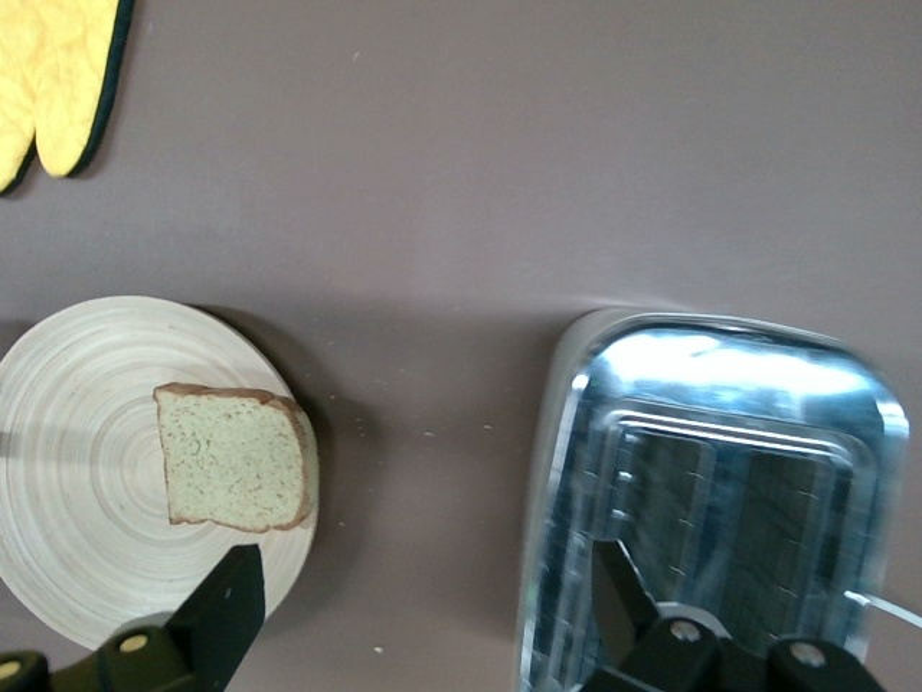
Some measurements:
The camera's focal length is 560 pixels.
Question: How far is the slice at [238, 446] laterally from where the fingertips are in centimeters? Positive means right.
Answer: -17.1

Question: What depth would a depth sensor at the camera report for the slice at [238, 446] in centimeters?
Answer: 45.3

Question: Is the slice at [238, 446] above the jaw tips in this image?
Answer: yes

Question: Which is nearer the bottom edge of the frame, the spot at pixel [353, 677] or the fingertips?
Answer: the spot at pixel [353, 677]

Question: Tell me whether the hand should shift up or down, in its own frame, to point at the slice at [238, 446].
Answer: down

